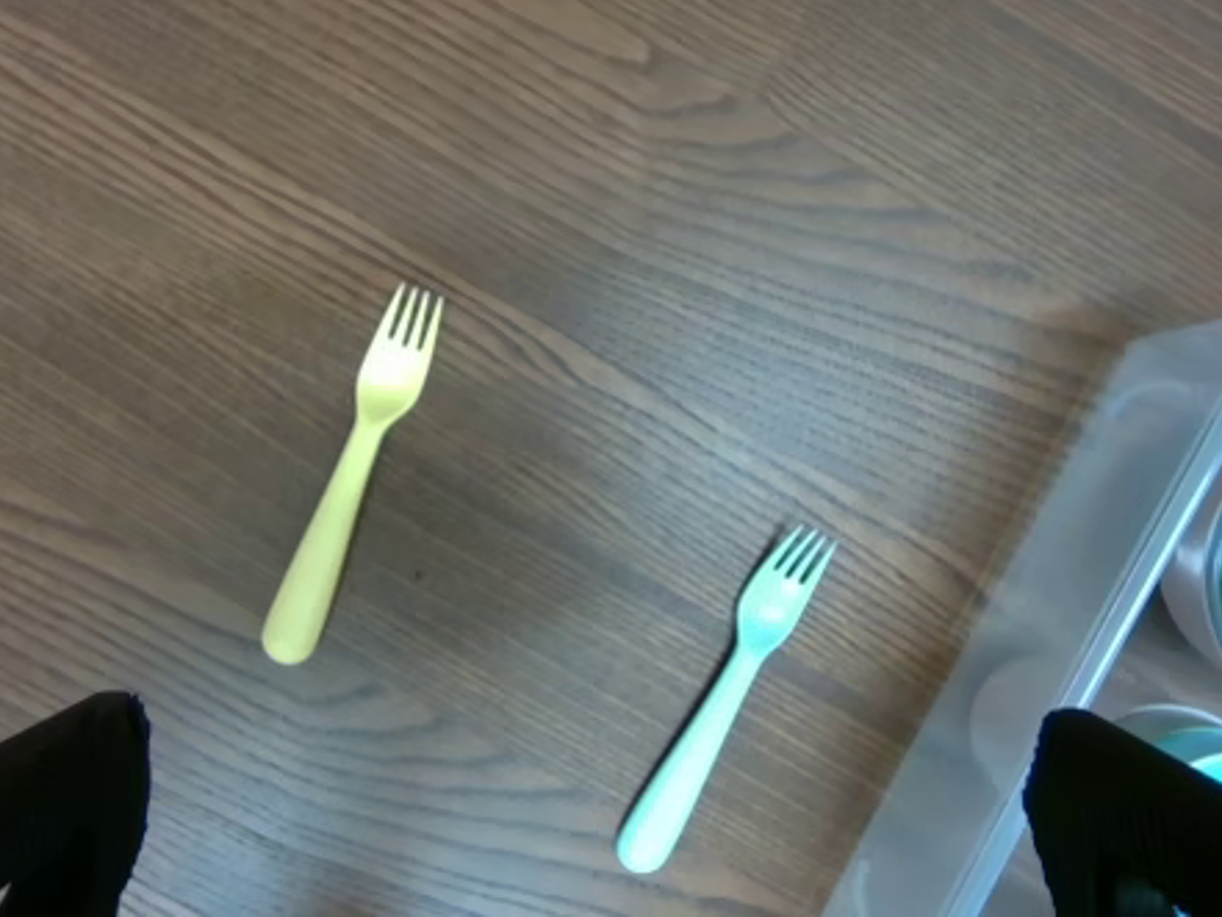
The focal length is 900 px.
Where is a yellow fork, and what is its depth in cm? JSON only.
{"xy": [392, 372], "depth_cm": 36.3}
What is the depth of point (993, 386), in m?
0.381
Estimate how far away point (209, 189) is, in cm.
36.3
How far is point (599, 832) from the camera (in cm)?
37.6
